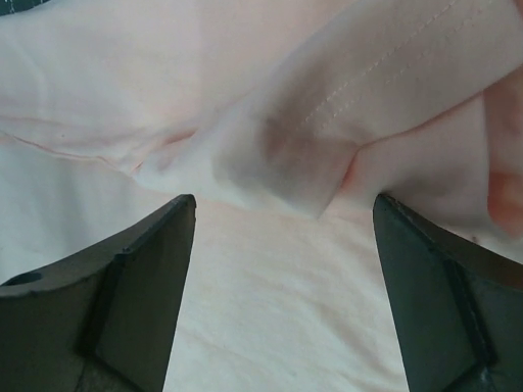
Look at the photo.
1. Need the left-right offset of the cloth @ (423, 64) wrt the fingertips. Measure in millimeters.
right 45 mm
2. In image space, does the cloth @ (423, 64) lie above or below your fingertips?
above
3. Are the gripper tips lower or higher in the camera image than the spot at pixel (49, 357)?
higher
